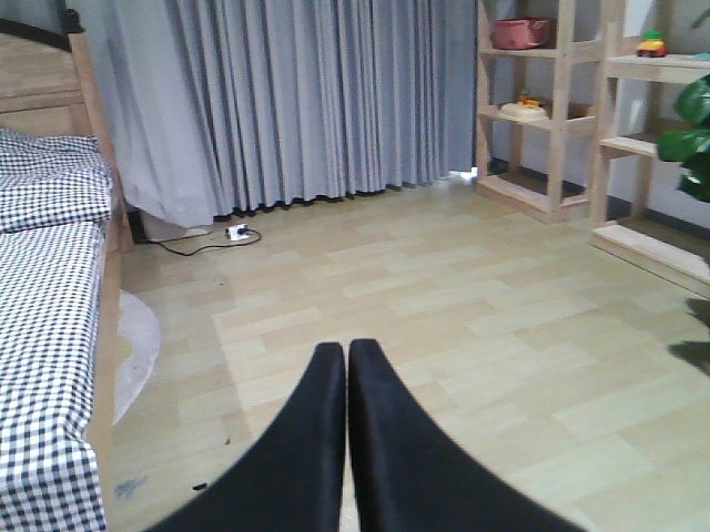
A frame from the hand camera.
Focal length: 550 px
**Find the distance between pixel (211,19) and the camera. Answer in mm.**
2720 millimeters.

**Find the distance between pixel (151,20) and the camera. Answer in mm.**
2546 millimeters.

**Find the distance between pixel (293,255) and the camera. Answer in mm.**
2559 millimeters.

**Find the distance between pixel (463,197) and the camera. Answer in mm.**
3175 millimeters.

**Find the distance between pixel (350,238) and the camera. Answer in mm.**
2711 millimeters.

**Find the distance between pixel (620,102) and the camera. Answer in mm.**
2455 millimeters.

